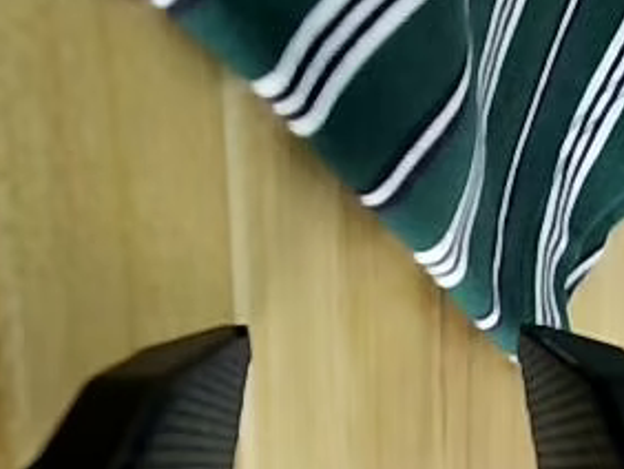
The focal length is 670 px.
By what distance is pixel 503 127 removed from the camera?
158 mm

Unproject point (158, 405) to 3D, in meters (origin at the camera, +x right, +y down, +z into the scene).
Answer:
(-0.016, 0.018, 0.068)

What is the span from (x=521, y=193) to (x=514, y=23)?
3.9 centimetres

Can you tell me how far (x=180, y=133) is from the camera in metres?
0.113

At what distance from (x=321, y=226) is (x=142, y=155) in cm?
4.1

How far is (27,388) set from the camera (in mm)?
101

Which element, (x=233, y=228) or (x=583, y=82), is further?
(x=583, y=82)

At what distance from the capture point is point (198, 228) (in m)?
0.117

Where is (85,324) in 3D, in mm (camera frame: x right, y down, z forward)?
(-36, 14, 106)

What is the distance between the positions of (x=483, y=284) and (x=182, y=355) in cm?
9.9

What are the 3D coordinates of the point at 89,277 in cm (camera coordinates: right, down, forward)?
(-3.5, 0.7, 10.6)

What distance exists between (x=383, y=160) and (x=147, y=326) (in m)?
0.052

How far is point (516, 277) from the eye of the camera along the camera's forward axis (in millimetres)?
170

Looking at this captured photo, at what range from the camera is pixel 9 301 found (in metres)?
0.099

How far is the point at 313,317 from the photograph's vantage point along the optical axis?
0.137 metres

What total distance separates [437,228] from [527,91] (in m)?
0.046

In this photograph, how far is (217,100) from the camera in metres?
0.116

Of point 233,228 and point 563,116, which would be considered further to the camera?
point 563,116

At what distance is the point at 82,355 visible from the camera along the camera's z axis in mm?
106

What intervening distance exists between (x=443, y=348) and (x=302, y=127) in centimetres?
7.5
